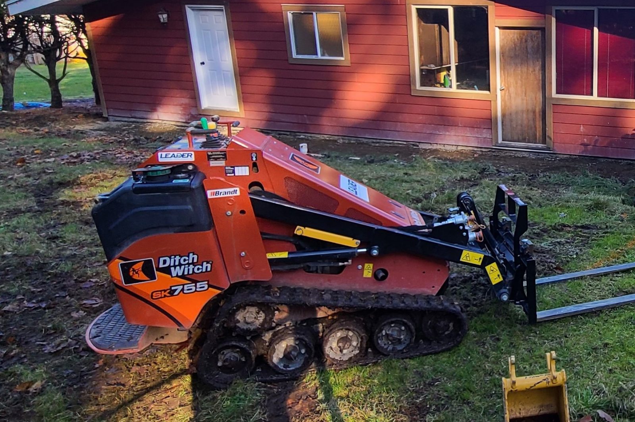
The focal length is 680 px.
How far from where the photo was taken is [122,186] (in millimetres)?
4926

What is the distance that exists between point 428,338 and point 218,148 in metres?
2.12

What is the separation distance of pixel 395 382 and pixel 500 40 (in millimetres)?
7658

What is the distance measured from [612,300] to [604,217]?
7.62 ft

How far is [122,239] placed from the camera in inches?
190

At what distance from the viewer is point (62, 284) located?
7.02 metres

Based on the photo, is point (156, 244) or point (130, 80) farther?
point (130, 80)

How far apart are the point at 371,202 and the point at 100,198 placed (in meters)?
2.03

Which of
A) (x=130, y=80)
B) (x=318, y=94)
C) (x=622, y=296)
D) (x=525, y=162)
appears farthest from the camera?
(x=130, y=80)

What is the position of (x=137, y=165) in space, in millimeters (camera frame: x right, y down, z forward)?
(-3042, -768, 11516)

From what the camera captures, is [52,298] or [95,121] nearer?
[52,298]

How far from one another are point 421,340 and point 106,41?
41.4 feet

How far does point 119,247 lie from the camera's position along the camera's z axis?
4.82 m

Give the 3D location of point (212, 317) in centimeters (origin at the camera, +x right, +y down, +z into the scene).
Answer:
(-79, 80, 510)

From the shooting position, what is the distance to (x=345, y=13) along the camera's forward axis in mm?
12219

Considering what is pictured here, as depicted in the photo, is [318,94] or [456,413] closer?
[456,413]

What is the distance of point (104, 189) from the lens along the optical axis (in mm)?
10094

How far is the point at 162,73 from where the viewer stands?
15055mm

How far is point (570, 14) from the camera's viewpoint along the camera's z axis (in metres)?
10.0

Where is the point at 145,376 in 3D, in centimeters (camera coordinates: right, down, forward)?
(-133, 129, 529)

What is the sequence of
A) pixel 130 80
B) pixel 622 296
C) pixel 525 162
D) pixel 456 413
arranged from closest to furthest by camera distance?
pixel 456 413, pixel 622 296, pixel 525 162, pixel 130 80

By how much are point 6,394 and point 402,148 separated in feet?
27.7

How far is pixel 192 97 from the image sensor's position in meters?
15.0
